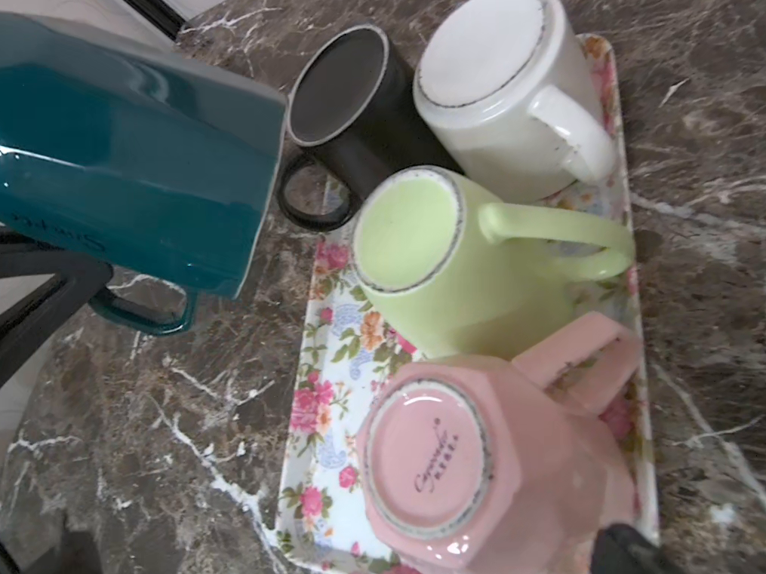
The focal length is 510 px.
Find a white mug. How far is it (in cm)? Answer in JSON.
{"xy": [504, 89], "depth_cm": 23.8}
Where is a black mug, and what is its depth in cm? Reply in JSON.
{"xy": [358, 130], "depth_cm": 27.9}
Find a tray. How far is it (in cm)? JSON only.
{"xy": [353, 350], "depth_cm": 34.7}
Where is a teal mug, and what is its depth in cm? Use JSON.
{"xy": [112, 145], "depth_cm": 16.4}
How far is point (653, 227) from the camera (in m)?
0.258
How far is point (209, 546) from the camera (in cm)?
37.2
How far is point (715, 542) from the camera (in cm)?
20.1
